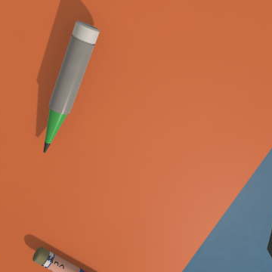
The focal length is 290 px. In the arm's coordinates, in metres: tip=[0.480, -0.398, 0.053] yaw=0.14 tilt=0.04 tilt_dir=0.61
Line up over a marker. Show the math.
Marker: at (70, 77)
Going straight down, the gripper lands at: (117, 103)
Offset right in the image ≈ -0.030 m
Offset up in the image ≈ 0.023 m
Image right, in the arm's axes = (cos(yaw), sin(yaw)) = (cos(0.14), sin(0.14)) = (0.990, 0.140)
Image up, in the arm's axes = (-sin(yaw), cos(yaw)) = (-0.140, 0.990)
Move = offset right × image right + offset up × image up = -0.030 × (0.990, 0.140) + 0.023 × (-0.140, 0.990) = (-0.033, 0.019) m
New position = tip + move = (0.480, -0.398) + (-0.033, 0.019) = (0.447, -0.379) m
Length of the move = √((-0.033)² + 0.019²) = 0.038 m
Lined up to begin with (within 0.02 m)? 0.038 ≥ 0.02, so no
